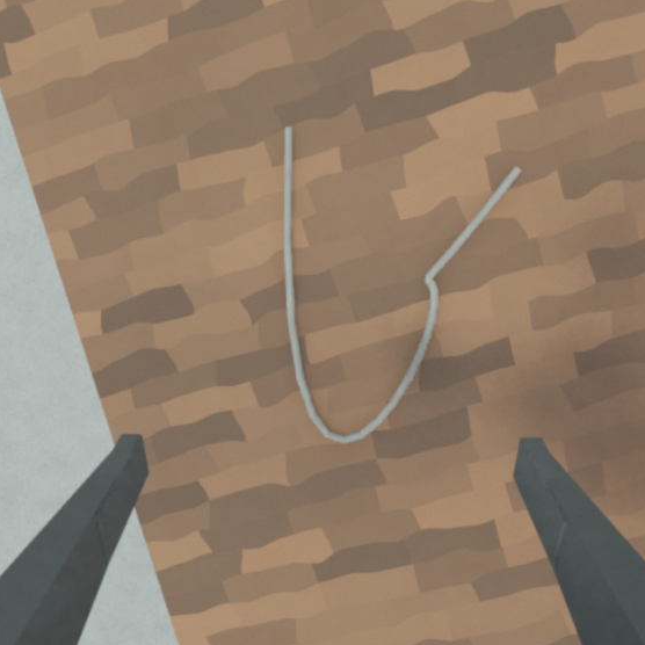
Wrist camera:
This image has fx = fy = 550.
Can you tell how far the spot at [297, 252] is from the camera? [centimeters]
Answer: Maybe 39.9 cm.
What is the true 3D distance from the spot at [531, 149] to the spot at [420, 433]? [centimeters]
Answer: It comes to 21.6 cm.
How far is the spot at [420, 433] from where the picture was taken? [centimeters]
Answer: Its depth is about 40.2 cm.
How much distance lies between the spot at [157, 89] and the spot at [297, 252], point to point? [centimeters]
Answer: It's about 15.6 cm.
Could you estimate how far the spot at [157, 89] is from the camera? [centimeters]
Answer: 39.8 cm from the camera.
How far apart are the spot at [398, 196] and the spot at [432, 239] in real space, point to point? [centimeters]
Answer: Just about 3.9 cm.
Depth estimate for the spot at [398, 196], please. [centimeters]
Answer: Approximately 38.9 cm.
